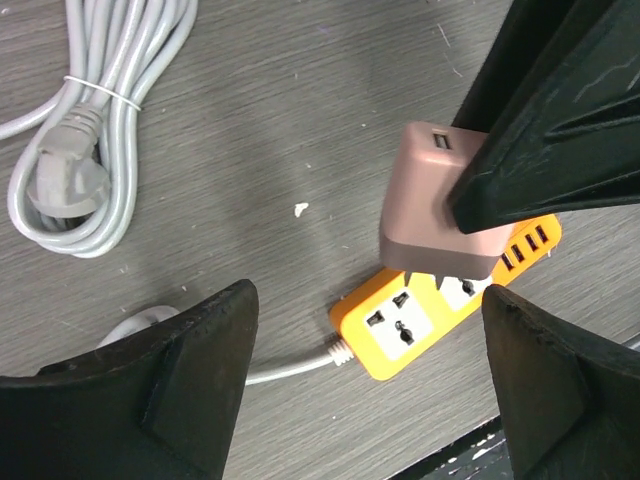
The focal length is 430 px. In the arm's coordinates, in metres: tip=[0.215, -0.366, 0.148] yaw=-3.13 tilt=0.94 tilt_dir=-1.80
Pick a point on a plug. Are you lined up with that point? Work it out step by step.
Plug: at (68, 190)
Going straight down, the gripper lands at: (309, 276)
Offset right in the picture ≈ -0.119 m
Offset up in the picture ≈ 0.044 m
Picture right, in the arm's axes = (cos(yaw), sin(yaw)) = (cos(-3.13), sin(-3.13)) = (-1.000, -0.012)
Picture up, in the arm's axes = (-sin(yaw), cos(yaw)) = (0.012, -1.000)
Move = offset right × picture right + offset up × picture up = -0.119 × (-1.000, -0.012) + 0.044 × (0.012, -1.000) = (0.120, -0.043) m
New position = tip + move = (0.215, -0.366) + (0.120, -0.043) = (0.335, -0.409) m
Distance to move = √(0.120² + (-0.043)²) = 0.127 m
Lined up (within 0.02 m)? 0.127 ≥ 0.02, so no
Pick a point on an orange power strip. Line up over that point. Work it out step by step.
Orange power strip: at (392, 317)
Going straight down, the gripper lands at: (309, 276)
Offset right in the picture ≈ 0.045 m
Offset up in the picture ≈ -0.024 m
Picture right, in the arm's axes = (cos(yaw), sin(yaw)) = (cos(-3.13), sin(-3.13)) = (-1.000, -0.012)
Picture up, in the arm's axes = (-sin(yaw), cos(yaw)) = (0.012, -1.000)
Move = offset right × picture right + offset up × picture up = 0.045 × (-1.000, -0.012) + (-0.024) × (0.012, -1.000) = (-0.045, 0.023) m
New position = tip + move = (0.215, -0.366) + (-0.045, 0.023) = (0.170, -0.343) m
Distance to move = √((-0.045)² + 0.023²) = 0.051 m
Lined up already (within 0.02 m)? 0.051 ≥ 0.02, so no
